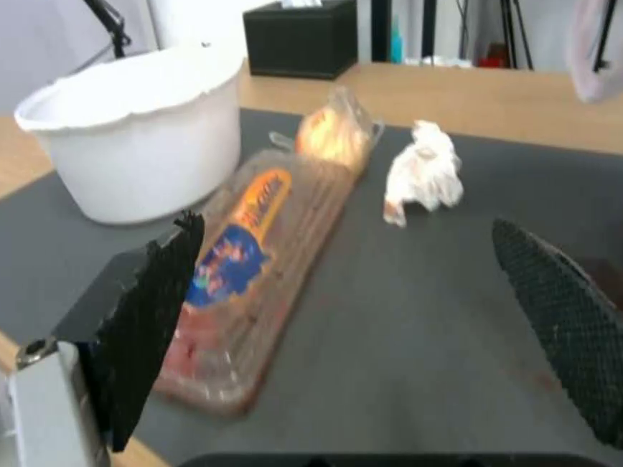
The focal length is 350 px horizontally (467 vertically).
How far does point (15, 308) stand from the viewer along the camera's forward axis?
30.4 cm

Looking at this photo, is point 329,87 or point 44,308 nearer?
point 44,308

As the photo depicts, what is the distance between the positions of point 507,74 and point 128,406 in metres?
0.664

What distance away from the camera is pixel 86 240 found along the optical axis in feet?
1.163

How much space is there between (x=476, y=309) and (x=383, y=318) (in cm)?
6.7

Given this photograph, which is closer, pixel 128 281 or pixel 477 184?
pixel 128 281

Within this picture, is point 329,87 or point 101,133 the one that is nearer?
point 101,133

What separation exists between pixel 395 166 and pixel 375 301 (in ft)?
0.395

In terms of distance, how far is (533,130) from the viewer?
16.76 inches

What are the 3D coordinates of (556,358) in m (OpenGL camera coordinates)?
(0.066, -0.025, -0.092)

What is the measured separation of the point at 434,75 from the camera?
62.8cm

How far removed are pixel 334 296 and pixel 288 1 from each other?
63.1 centimetres

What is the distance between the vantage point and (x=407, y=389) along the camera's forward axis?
0.216 m

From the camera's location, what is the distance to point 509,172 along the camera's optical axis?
36.3 cm

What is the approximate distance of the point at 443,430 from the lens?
19.7 centimetres

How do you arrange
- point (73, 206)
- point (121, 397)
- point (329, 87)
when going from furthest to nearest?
point (329, 87), point (73, 206), point (121, 397)

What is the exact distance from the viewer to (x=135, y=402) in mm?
83

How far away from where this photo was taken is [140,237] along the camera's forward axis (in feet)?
1.149

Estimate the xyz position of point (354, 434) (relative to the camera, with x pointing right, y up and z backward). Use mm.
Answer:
(25, -87, -202)

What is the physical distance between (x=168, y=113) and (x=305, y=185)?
0.137m

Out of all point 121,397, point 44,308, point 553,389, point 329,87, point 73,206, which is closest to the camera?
point 121,397

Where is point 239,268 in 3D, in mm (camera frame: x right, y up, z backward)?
(-55, -20, -266)
